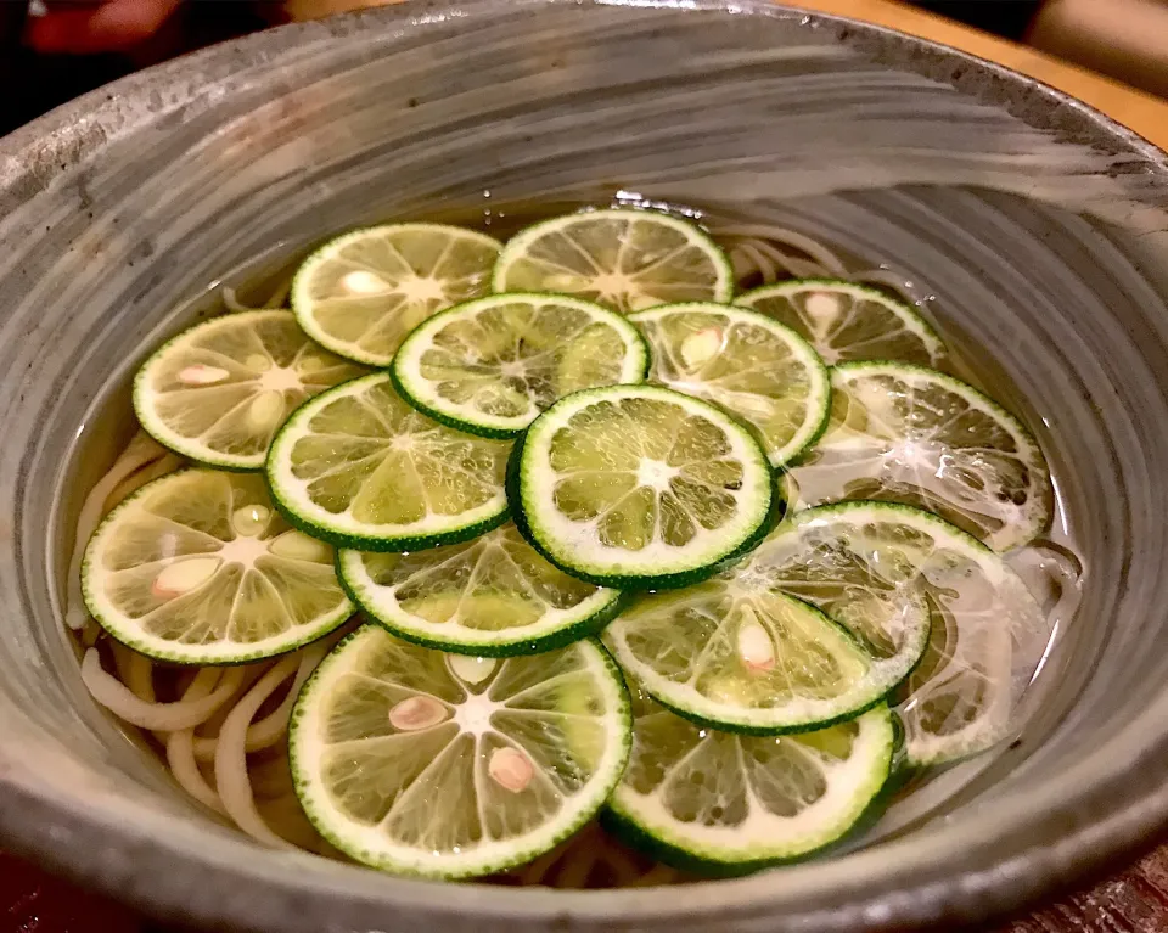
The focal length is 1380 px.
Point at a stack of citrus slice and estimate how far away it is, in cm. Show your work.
Pixel: (588, 538)
Opposite edges: (128, 501), (1033, 603)
Apparent size = √((1033 - 128)² + (603 - 501)²) = 911 px
Actual size ≈ 12.5 cm
Depth = focal length · actual size / apparent size = 1380 · 12.5 / 911 = 18.9 cm
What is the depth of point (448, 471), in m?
0.195
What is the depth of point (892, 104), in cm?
23.5
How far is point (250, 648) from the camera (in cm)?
18.1
